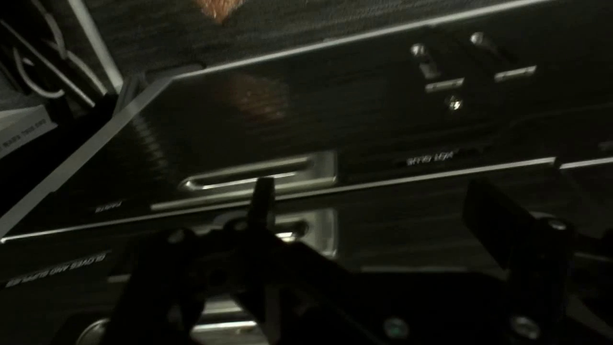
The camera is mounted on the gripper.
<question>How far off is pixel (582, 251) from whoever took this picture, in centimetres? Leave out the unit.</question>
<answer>11.0</answer>
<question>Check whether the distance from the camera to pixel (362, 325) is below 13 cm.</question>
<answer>yes</answer>
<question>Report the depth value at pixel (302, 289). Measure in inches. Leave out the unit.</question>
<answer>3.2</answer>
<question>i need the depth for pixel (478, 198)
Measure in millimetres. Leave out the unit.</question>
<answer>150</answer>
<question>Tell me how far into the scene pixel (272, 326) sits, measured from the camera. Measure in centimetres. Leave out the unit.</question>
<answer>9.9</answer>
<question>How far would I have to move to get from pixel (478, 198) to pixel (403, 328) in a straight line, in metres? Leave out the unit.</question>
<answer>0.102</answer>
